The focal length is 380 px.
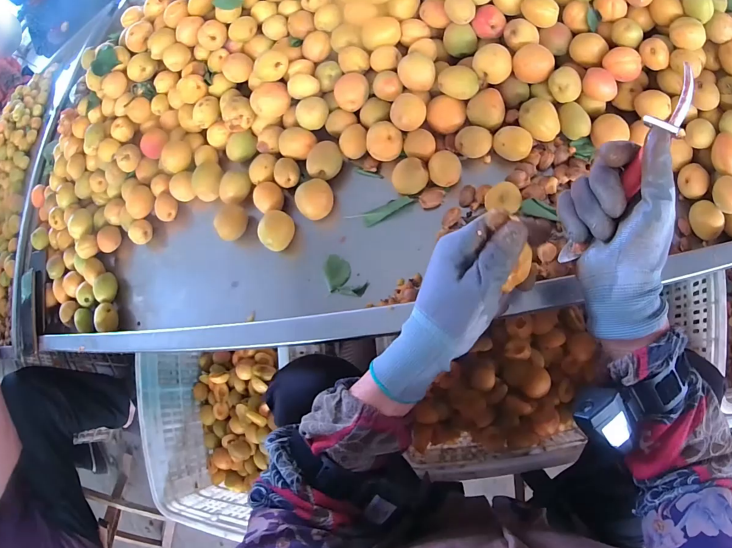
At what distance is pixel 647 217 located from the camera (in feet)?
0.604

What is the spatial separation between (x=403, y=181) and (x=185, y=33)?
0.399 metres

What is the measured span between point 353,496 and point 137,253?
1.577 ft

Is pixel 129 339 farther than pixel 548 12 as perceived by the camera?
Yes

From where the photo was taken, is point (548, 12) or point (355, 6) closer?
point (548, 12)

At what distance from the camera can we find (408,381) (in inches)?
10.06

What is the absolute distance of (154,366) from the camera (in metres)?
0.664

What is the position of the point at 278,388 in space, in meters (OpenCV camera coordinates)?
(-0.091, 0.114, 0.360)

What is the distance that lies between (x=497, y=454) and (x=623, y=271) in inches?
16.21

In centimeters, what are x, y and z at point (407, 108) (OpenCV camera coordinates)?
(4.1, -18.1, 38.1)

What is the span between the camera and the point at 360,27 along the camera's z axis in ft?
1.345

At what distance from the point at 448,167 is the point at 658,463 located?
13.97 inches

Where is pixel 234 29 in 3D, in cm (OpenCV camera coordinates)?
(-20.1, -33.1, 41.9)

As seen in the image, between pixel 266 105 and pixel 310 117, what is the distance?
6.2 cm

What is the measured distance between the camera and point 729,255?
261 mm

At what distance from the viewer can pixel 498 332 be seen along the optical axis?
54.5 cm

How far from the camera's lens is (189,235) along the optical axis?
1.625 ft

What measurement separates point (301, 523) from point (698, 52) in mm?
624

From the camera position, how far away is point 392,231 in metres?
0.415

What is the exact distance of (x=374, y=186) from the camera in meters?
0.430
